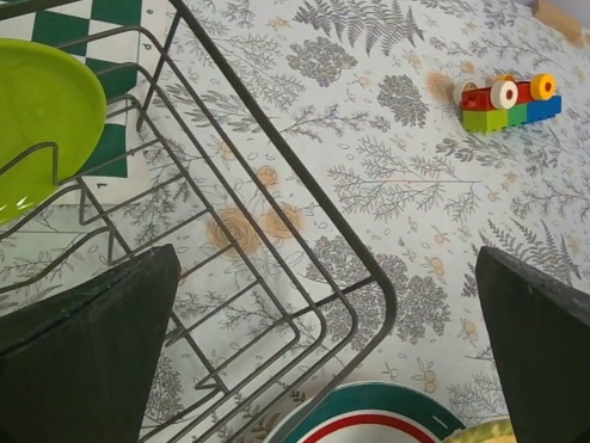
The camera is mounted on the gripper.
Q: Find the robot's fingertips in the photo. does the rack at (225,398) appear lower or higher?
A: Lower.
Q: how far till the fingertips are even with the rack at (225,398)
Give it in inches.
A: 1.0 in.
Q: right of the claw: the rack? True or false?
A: False.
